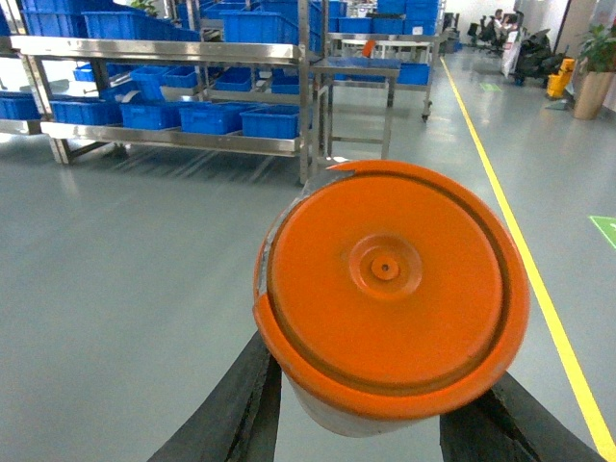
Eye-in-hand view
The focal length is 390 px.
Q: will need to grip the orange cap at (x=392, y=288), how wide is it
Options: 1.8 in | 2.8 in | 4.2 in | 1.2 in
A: 1.8 in
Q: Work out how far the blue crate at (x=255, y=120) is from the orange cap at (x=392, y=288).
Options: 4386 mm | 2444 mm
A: 2444 mm
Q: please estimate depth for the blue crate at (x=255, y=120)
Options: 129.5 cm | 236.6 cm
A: 236.6 cm
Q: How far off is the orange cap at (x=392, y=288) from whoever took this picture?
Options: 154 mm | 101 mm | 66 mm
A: 66 mm
